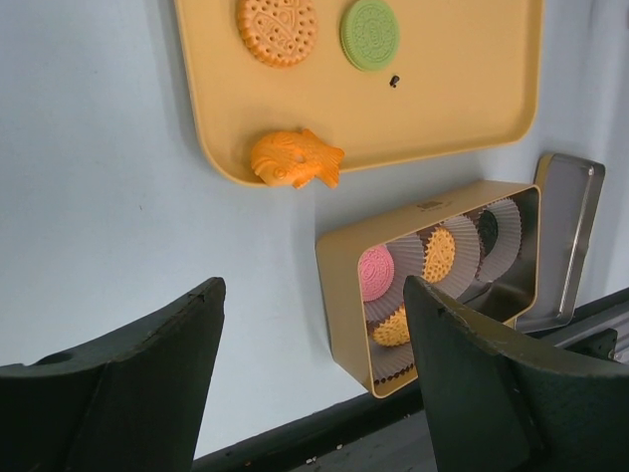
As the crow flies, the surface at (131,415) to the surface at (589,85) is 50.7 centimeters.
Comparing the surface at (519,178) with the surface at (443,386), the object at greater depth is the surface at (519,178).
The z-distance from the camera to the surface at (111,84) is 19.6 centimeters.
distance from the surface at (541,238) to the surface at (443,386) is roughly 38.8 centimeters
